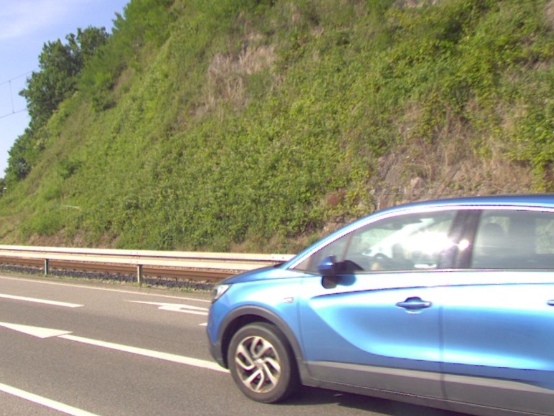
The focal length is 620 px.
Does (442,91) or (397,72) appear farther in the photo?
(397,72)

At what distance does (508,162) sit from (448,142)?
1497 mm

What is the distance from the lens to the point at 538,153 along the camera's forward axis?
15176mm

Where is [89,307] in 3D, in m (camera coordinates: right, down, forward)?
(-3.26, 1.69, 10.47)

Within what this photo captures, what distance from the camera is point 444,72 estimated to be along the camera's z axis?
17.8 m

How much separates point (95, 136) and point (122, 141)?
19.9 ft

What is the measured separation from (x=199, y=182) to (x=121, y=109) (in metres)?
20.7

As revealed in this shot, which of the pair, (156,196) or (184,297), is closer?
(184,297)

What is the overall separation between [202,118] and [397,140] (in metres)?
12.3

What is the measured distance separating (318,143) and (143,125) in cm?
1597

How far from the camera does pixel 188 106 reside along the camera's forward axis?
2866 cm

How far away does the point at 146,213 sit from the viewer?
23.9m

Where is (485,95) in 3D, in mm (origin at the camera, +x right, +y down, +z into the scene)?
(5268, -2829, 17269)

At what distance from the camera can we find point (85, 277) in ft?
56.8

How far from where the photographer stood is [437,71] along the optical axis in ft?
60.9

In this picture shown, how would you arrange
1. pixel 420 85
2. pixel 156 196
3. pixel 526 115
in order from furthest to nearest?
pixel 156 196
pixel 420 85
pixel 526 115

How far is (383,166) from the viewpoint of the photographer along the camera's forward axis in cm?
1781

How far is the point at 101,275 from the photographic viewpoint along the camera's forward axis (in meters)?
17.9

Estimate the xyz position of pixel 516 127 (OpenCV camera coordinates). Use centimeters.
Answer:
(566, -189, 1624)

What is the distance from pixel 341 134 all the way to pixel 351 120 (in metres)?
0.68

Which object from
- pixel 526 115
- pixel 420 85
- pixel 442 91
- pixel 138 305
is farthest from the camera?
pixel 420 85

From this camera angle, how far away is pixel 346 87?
2124cm

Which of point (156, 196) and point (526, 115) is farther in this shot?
point (156, 196)
